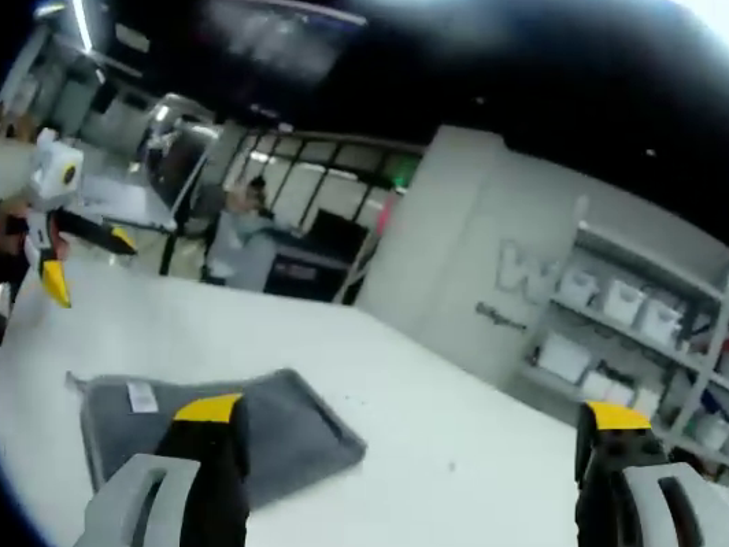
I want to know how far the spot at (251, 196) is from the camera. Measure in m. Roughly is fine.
3.1 m

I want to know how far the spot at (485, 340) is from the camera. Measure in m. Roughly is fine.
2.5 m

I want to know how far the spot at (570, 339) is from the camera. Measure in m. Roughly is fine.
2.0 m

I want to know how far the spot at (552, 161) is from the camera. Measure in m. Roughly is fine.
2.3 m

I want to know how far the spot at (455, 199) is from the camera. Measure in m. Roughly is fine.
2.7 m

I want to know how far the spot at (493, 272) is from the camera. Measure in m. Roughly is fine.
2.5 m

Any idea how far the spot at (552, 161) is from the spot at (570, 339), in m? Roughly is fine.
1.8 m

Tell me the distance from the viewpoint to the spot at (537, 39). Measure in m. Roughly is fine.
1.3 m

